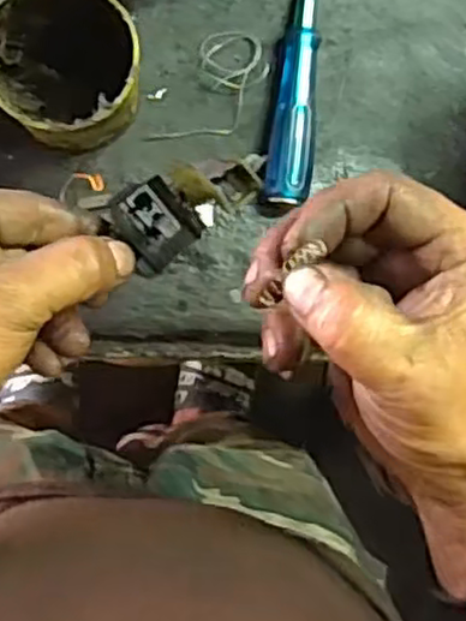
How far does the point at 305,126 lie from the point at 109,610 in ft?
0.994

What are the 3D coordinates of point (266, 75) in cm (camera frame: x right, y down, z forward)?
(2.0, -14.4, 49.9)

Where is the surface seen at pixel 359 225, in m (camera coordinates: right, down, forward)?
(0.044, -0.030, 0.291)

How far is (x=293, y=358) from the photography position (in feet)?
1.016

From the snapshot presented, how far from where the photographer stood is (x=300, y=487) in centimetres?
63.7

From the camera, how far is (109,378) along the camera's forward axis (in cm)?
126.0

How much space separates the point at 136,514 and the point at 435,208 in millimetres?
167

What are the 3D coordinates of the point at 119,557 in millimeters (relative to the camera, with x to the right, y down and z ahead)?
(-40, 86, 305)

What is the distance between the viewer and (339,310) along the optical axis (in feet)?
0.867

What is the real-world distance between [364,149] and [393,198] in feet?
0.780

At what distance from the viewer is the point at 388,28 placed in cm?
50.4

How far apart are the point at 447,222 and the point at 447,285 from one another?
0.022 m

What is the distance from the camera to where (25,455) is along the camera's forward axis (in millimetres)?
569

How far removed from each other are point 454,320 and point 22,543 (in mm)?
178

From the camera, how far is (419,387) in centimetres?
26.6

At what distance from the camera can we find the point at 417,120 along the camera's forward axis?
0.516m

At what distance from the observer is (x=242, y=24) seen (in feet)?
1.638
